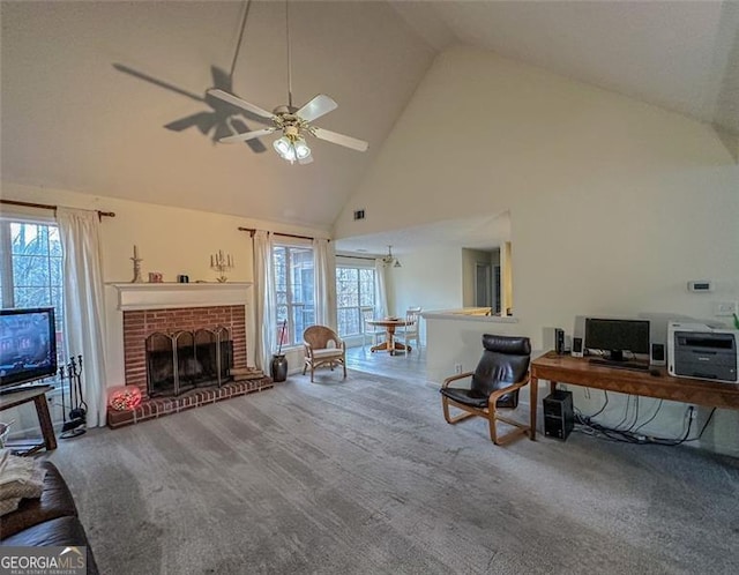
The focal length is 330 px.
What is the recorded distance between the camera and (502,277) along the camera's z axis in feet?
22.0

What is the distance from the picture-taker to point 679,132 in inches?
114

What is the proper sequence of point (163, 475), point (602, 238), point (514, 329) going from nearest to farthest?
point (163, 475), point (602, 238), point (514, 329)

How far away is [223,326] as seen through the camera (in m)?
4.82

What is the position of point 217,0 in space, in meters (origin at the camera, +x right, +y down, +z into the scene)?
(-1.25, -2.37, 2.74)

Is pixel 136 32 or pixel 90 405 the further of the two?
pixel 90 405

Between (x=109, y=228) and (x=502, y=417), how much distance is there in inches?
195

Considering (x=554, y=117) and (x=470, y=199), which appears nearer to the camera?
(x=554, y=117)

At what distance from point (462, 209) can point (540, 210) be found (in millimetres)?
939

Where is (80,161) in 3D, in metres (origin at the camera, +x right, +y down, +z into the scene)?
(-2.97, -1.30, 3.41)

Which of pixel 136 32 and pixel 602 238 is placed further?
pixel 602 238

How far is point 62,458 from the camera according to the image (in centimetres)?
292

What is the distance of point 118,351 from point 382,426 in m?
3.22

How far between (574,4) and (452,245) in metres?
5.33

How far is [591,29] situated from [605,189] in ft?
4.98

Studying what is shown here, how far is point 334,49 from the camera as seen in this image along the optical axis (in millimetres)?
3523

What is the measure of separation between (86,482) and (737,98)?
542cm

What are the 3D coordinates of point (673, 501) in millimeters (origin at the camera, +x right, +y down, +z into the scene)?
(2019, 1421, 2205)

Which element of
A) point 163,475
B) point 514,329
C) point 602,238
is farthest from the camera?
point 514,329

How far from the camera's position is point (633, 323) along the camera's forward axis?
118 inches

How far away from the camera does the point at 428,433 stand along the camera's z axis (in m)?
3.27

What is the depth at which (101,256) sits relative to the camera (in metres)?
3.79

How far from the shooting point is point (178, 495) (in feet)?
7.80
